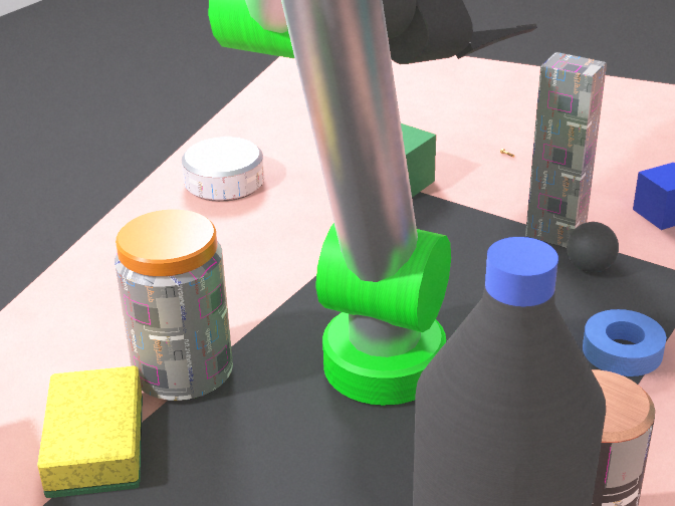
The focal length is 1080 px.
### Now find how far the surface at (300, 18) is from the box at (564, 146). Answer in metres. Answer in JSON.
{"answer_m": 0.43}

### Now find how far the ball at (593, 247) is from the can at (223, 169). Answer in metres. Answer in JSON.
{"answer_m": 0.38}

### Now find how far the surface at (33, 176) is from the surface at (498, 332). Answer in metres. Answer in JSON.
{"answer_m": 2.13}

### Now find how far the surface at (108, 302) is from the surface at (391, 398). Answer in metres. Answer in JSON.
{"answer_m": 0.29}

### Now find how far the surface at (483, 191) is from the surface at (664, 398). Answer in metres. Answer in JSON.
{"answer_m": 0.35}

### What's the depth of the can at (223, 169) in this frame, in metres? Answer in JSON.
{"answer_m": 1.10}

